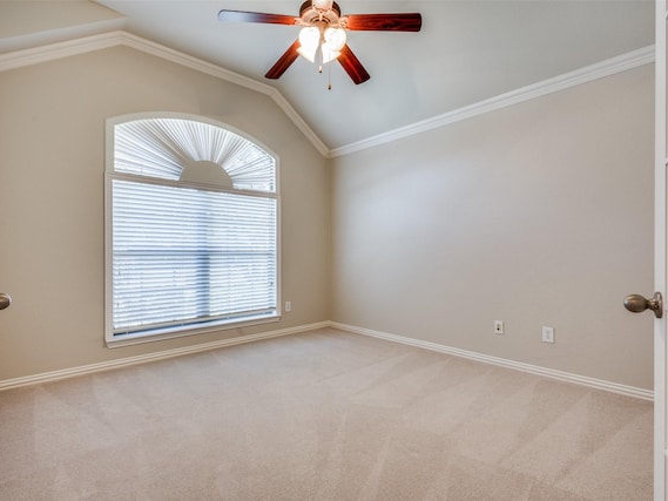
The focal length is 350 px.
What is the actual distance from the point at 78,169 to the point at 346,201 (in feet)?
9.56

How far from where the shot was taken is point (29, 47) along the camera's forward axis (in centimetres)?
262

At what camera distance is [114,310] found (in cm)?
308

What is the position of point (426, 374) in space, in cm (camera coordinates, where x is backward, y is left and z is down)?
(-298, -78, 105)

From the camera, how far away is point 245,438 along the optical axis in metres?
1.94

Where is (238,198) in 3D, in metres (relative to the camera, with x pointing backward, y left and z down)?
(-3.95, 1.08, -0.59)

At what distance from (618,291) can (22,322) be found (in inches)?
178

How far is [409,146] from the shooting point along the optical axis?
13.0 feet

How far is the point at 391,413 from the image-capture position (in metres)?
2.26

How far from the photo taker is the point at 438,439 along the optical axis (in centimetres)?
196

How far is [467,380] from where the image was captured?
2.85 metres

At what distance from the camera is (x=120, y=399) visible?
2.42m

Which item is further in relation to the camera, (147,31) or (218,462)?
(147,31)

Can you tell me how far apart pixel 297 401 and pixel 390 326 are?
192 cm

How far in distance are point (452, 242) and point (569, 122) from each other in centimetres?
136

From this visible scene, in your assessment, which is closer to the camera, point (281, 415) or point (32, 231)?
point (281, 415)

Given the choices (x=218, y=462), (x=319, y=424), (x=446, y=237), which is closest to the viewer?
(x=218, y=462)

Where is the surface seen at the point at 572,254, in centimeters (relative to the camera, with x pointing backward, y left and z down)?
(-285, -189, 3)

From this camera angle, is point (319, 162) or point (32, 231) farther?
point (319, 162)

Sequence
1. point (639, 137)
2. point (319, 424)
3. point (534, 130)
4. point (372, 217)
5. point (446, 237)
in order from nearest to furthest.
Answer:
point (319, 424)
point (639, 137)
point (534, 130)
point (446, 237)
point (372, 217)

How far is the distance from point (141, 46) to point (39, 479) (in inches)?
134

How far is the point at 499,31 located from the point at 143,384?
12.8 ft

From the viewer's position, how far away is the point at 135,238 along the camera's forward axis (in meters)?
3.20
